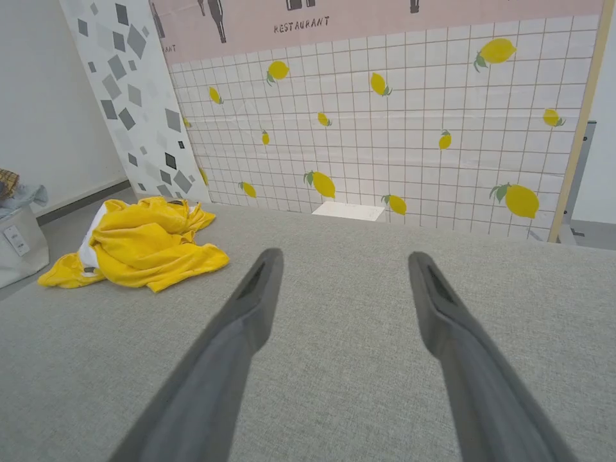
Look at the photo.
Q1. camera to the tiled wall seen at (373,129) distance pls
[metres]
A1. 0.880

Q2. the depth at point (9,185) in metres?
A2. 1.163

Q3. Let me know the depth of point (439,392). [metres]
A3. 0.211

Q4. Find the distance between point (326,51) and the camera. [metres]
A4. 0.839

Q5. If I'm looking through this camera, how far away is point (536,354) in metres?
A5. 0.222

